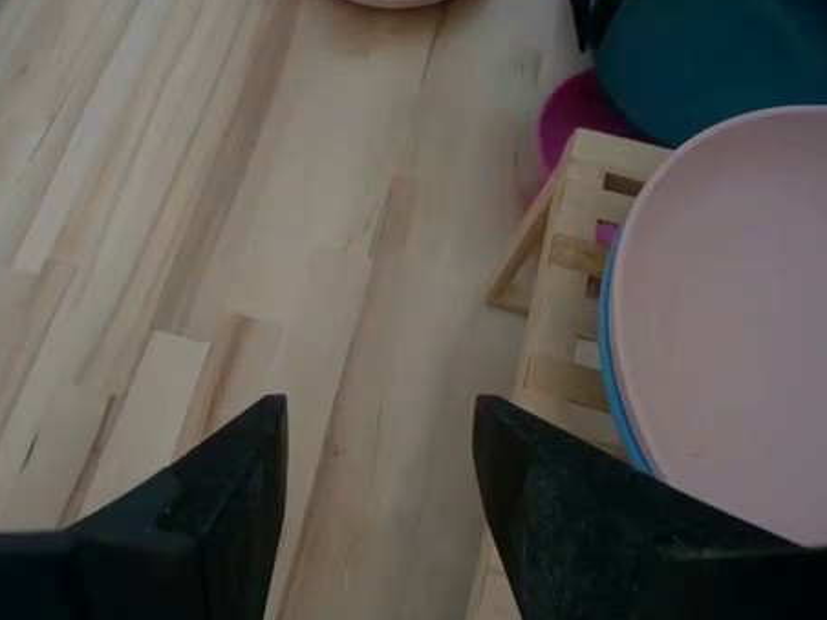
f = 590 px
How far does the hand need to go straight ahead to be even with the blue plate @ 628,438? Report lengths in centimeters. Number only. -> 6.9
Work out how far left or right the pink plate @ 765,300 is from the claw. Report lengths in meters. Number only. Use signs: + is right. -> 0.143
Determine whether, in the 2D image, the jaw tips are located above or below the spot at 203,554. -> above
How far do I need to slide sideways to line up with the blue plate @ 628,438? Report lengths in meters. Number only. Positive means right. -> 0.083
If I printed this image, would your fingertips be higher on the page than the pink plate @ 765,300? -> no
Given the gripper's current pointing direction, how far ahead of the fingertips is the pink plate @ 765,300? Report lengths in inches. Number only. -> 4.1
